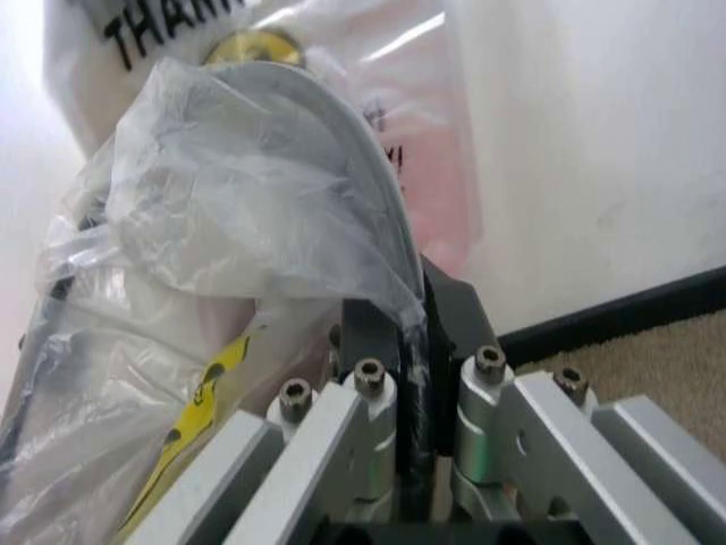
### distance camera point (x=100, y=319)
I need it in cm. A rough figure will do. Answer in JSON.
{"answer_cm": 18}

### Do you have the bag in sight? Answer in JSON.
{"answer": true}

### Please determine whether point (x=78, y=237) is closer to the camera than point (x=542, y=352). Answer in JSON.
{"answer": true}

